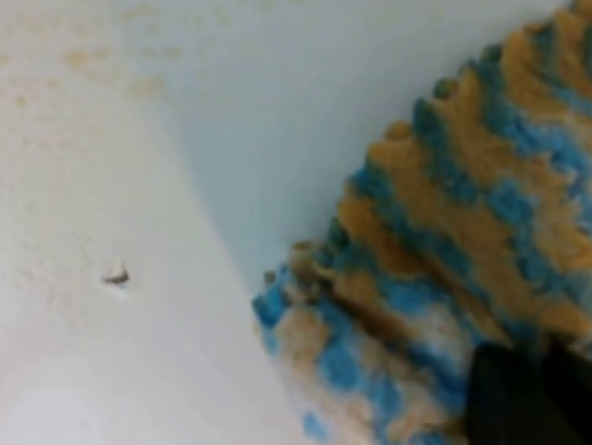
**Question:** What's the camera's distance to the small pale crumb at column 115, row 271?
**Answer:** approx. 153 mm

**Question:** Estimate the camera's range to pixel column 205, row 99.
**Answer:** approx. 142 mm

**Question:** In this picture, how far from the camera is pixel column 194, row 49?
**Answer:** approx. 140 mm

**Question:** How far from the camera would you say pixel column 262, row 116 is?
**Answer:** approx. 143 mm

**Question:** Tell me the distance from the camera to pixel column 134, row 187.
**Answer:** approx. 147 mm

**Question:** Checking: how far is pixel column 162, row 94 from my camera right now?
**Answer:** approx. 142 mm

